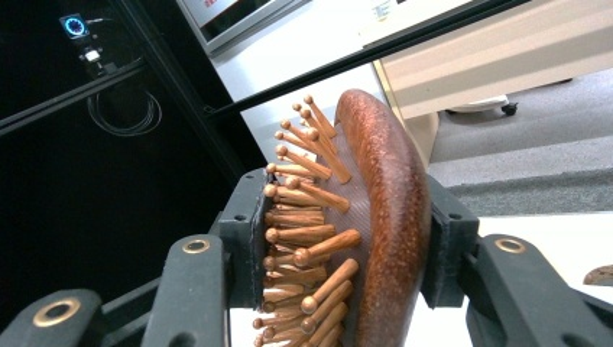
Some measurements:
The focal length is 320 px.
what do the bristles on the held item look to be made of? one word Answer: Wood
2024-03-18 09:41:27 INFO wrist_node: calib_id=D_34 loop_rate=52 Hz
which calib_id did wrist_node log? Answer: The logged calib_id is D_34.
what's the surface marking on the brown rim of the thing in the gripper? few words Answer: Mottled reddish-brown speckles
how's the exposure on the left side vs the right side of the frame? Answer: The left side is mostly near-black, while the right side is much brighter.
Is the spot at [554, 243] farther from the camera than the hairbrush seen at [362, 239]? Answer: yep
